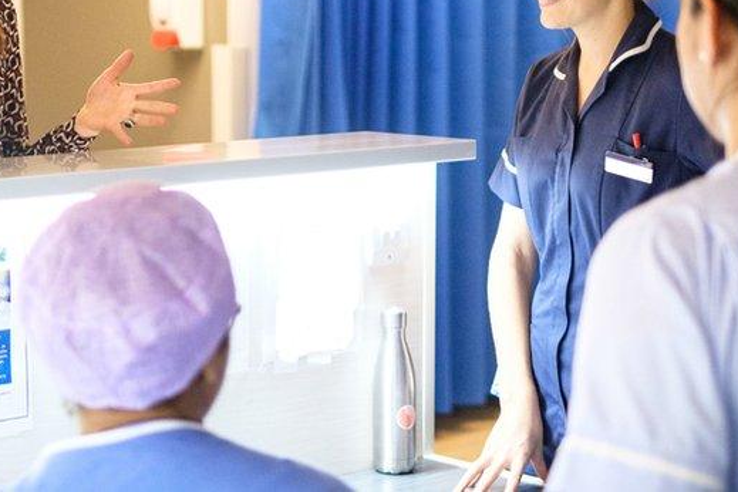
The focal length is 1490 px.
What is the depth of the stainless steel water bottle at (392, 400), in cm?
248.8
